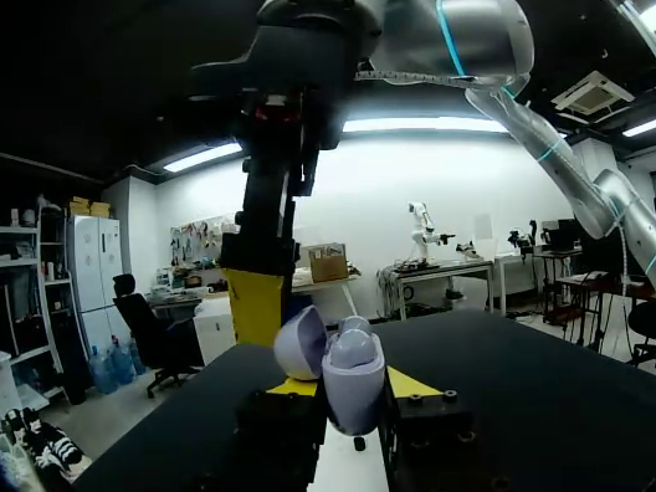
[INFO] point column 557, row 122 distance to camera: 2.43 metres
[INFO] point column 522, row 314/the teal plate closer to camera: No teal plate visible
[INFO] lens-to-point column 210, row 246 distance: 3.25 metres
